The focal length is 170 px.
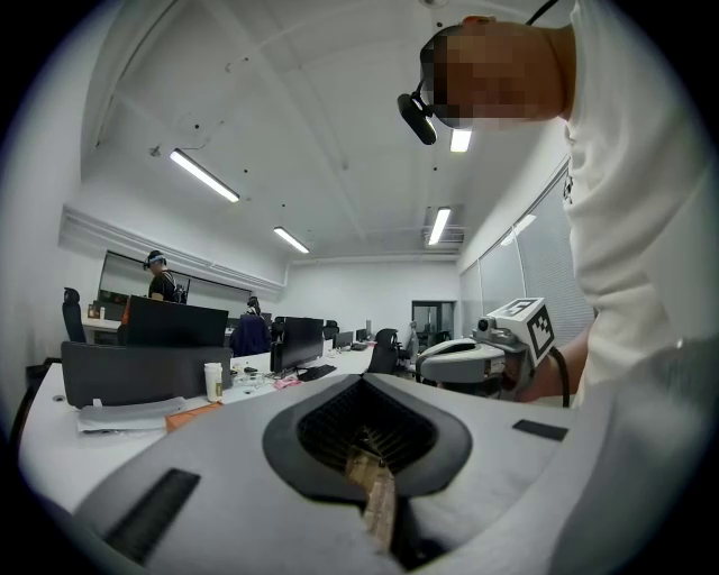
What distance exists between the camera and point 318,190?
2.934 m

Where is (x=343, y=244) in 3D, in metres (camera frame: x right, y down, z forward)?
(-0.493, -1.233, 4.848)

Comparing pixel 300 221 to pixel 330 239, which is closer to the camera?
pixel 300 221

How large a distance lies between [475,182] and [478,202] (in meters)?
0.400

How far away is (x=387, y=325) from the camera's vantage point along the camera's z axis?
4267 mm

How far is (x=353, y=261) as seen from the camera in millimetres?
4565

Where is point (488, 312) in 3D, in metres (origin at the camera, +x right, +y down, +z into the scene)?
(2.118, 0.437, 2.412)

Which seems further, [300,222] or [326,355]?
[300,222]

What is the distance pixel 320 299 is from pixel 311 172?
3219mm

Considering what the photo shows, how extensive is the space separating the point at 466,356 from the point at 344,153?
298.2cm

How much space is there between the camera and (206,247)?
9.140 feet

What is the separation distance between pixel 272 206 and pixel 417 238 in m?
3.673

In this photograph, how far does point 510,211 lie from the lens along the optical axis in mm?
1674

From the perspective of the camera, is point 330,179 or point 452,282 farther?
point 452,282

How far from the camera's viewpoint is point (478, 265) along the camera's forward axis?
2.841 metres

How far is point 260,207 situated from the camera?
317.7 centimetres

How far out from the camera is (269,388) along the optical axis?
36.43 inches
